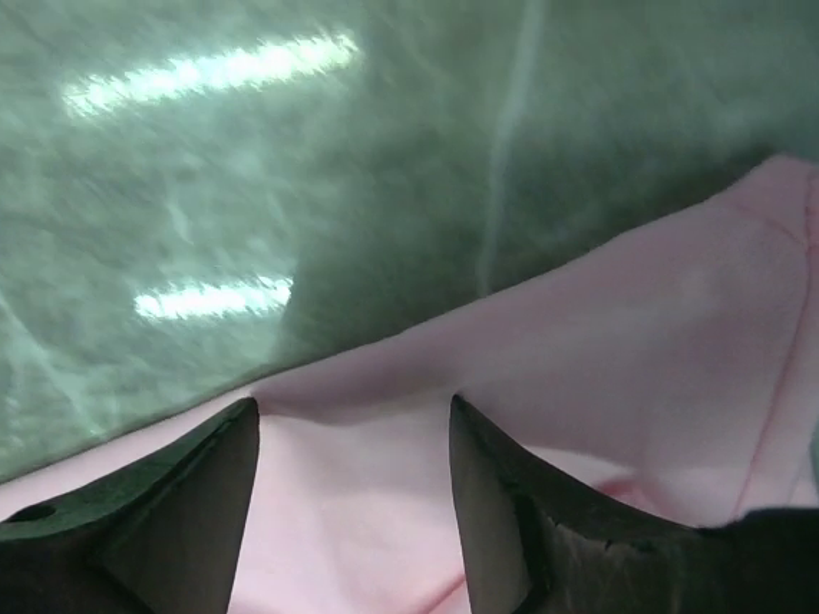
**Question:** Say whether the pink cloth located at (654, 365) is less than 5 centimeters from the pincer tips. (yes/no)
**Answer:** No

